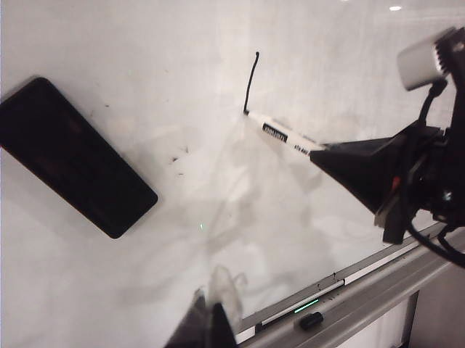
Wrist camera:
1. What distance is the stroke from the robot's fingertips?
0.261 metres
2. Fingertips to the small black cap, what's the distance?
0.423 metres
3. Camera view: the black rectangular eraser left or right of the gripper?
Left
4. fingertips to the black rectangular eraser, forward component along the tool axis only?
0.142 metres
